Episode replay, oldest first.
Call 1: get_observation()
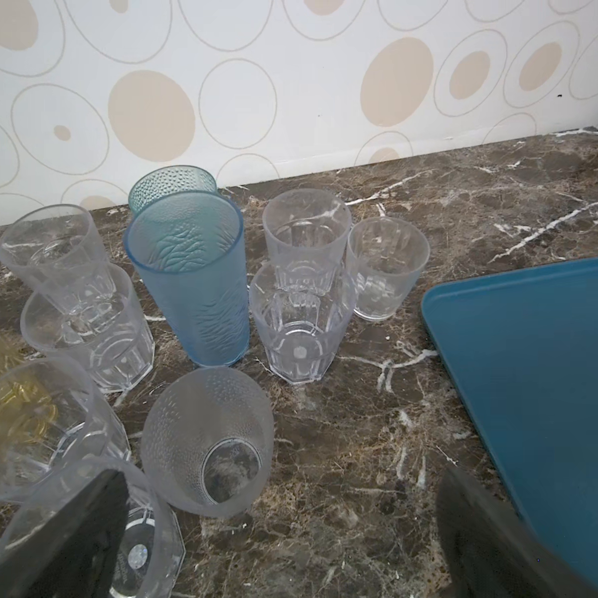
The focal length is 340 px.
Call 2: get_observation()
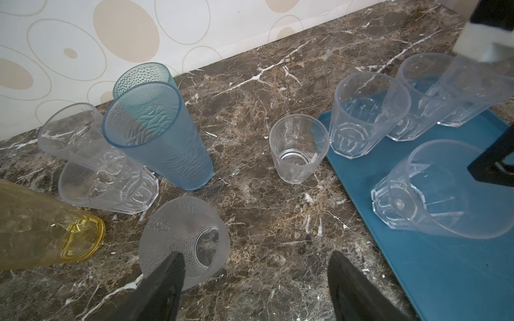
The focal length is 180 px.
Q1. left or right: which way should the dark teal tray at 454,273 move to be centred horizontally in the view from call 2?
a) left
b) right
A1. a

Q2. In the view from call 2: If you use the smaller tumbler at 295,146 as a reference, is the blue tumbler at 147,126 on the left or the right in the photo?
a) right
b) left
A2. b

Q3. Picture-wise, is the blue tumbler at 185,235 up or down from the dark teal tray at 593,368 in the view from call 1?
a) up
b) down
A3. a

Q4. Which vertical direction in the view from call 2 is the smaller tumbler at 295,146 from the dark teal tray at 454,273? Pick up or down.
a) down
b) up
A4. b

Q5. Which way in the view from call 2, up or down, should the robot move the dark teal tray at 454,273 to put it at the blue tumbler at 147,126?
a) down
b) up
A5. b

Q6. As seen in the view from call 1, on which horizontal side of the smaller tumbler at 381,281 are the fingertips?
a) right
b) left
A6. b

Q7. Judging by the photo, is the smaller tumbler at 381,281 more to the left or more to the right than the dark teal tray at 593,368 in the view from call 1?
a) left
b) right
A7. a

